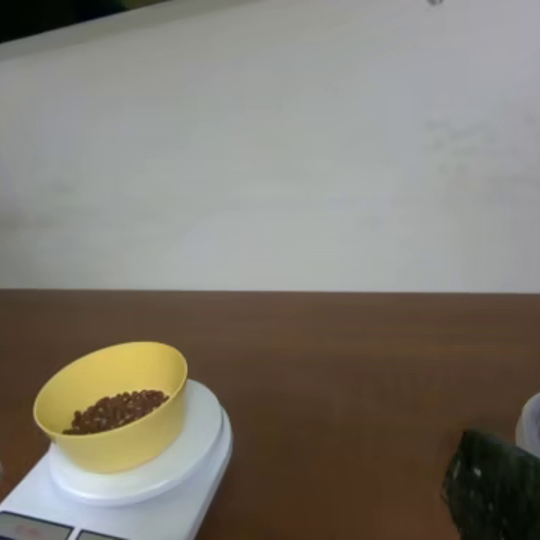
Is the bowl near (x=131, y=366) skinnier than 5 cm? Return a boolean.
false
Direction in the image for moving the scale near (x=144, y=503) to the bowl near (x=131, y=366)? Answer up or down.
up
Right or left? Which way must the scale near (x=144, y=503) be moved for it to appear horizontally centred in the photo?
right
